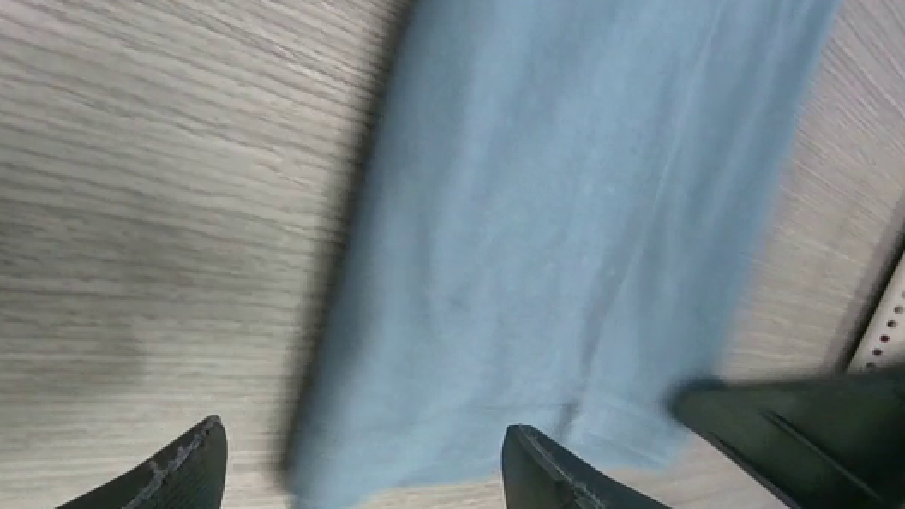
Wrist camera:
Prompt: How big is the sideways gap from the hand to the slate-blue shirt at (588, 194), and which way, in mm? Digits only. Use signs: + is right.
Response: +76

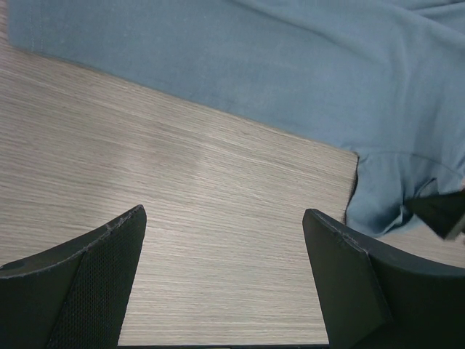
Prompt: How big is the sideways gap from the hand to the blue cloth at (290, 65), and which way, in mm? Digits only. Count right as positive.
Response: +68

